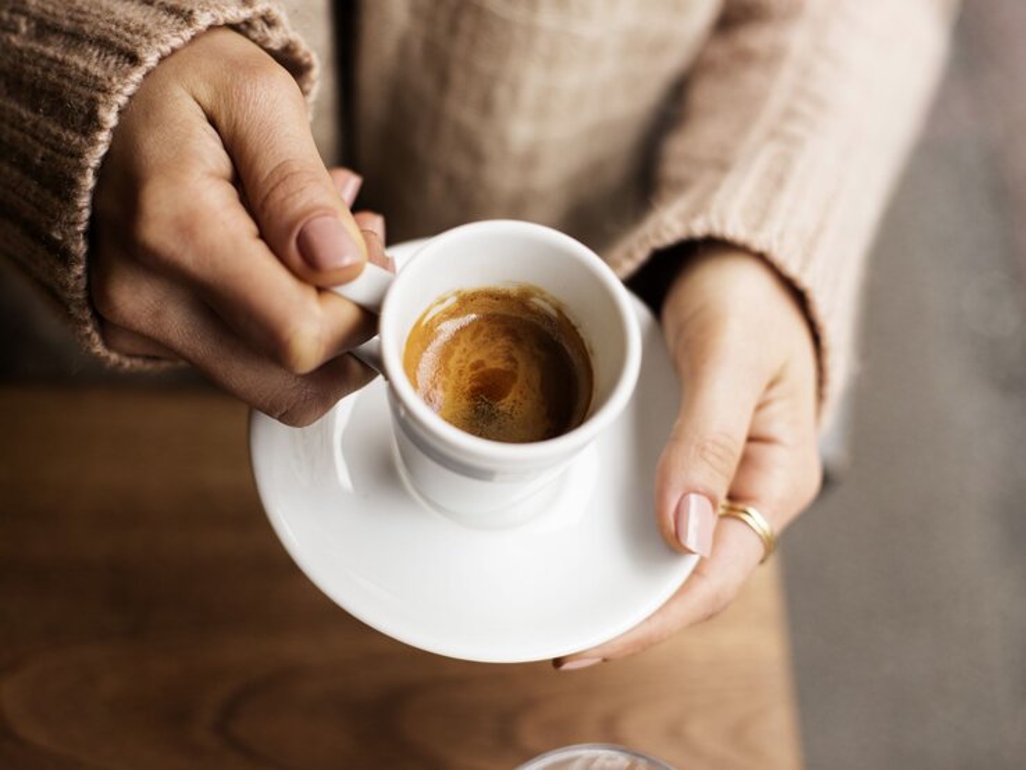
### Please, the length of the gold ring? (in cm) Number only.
2.0

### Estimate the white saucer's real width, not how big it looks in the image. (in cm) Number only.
11.3

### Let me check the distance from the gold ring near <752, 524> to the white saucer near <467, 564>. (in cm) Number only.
8.5

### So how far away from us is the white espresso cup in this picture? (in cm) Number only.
31.5

